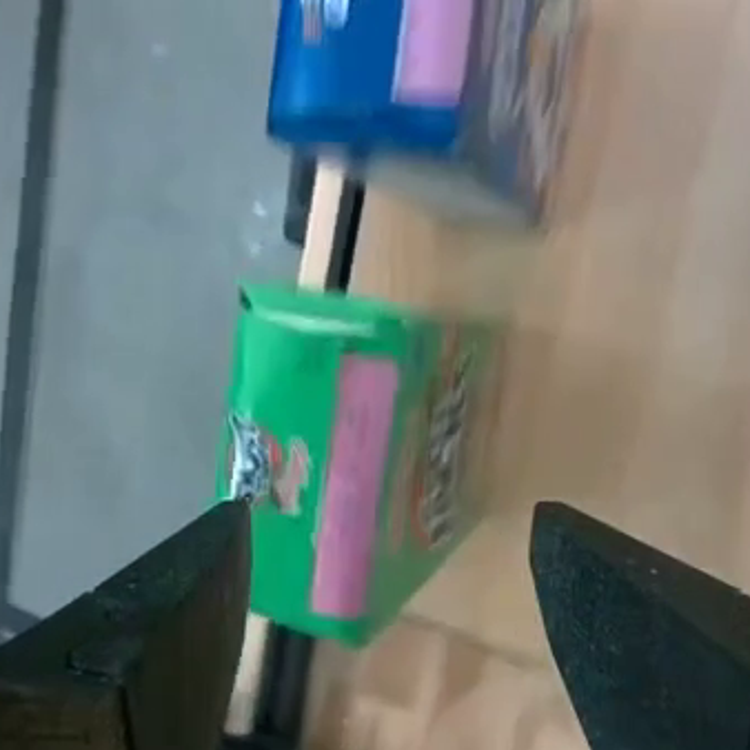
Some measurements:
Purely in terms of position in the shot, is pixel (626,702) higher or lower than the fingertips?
lower

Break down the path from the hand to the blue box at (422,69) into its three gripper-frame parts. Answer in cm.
right: 1 cm, up: 7 cm and forward: 5 cm

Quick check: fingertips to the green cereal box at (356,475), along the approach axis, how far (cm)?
4 cm

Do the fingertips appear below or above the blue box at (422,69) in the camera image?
below

